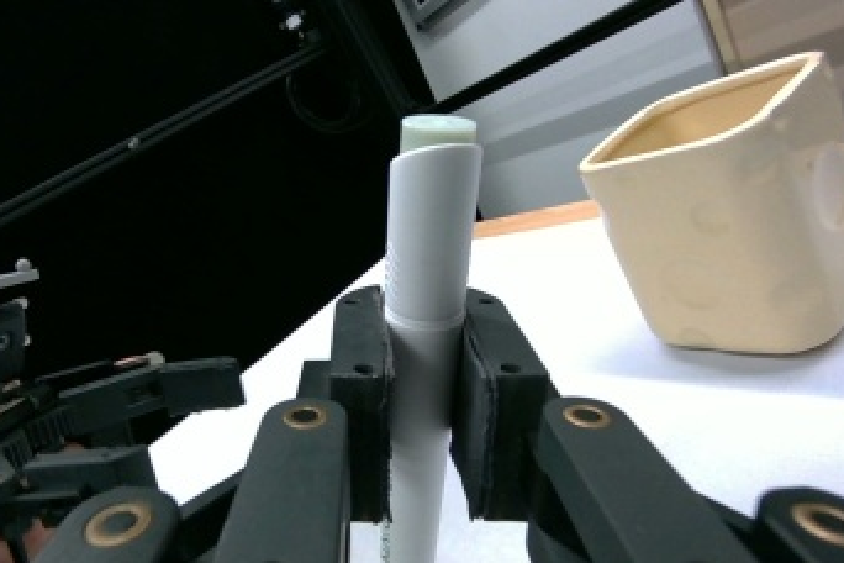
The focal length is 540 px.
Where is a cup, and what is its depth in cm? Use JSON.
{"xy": [724, 186], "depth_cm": 20.3}
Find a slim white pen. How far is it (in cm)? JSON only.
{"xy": [433, 174], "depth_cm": 7.6}
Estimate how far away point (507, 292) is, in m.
0.45
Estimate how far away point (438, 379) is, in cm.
8.8
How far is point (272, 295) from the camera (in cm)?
151.5
